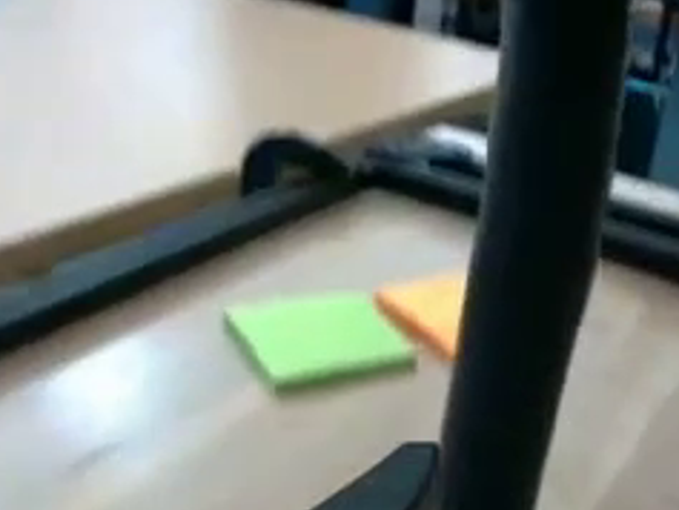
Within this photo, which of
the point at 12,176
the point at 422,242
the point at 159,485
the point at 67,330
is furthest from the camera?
the point at 12,176

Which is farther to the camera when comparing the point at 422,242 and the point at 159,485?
the point at 422,242

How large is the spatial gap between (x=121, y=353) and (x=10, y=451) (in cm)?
8.3

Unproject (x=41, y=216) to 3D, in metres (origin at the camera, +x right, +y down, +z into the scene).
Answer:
(-0.189, -0.024, 0.654)

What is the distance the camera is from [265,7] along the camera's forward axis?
1367 mm

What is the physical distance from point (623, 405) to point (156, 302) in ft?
0.823

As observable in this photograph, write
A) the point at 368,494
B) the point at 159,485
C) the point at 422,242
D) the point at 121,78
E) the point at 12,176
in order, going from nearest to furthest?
the point at 368,494 → the point at 159,485 → the point at 422,242 → the point at 12,176 → the point at 121,78

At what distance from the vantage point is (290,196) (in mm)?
634

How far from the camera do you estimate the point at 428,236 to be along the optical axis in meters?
0.613

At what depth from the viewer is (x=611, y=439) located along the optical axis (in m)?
0.416

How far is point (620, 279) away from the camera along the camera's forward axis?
1.892ft

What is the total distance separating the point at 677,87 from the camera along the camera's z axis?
80.23 inches

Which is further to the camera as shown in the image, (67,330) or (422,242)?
(422,242)

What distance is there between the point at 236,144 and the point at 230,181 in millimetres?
64

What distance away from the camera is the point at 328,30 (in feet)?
4.169

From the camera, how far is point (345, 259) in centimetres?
57.8

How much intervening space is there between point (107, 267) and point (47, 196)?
0.613 feet

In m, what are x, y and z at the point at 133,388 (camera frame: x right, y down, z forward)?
(-0.091, 0.061, 0.442)

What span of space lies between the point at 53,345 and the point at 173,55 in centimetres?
65.0

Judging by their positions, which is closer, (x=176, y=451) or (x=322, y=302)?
(x=176, y=451)

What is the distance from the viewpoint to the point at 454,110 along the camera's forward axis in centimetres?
102.4

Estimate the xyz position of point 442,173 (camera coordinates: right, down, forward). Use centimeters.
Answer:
(7.7, -5.9, 68.2)

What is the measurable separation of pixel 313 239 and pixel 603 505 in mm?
286
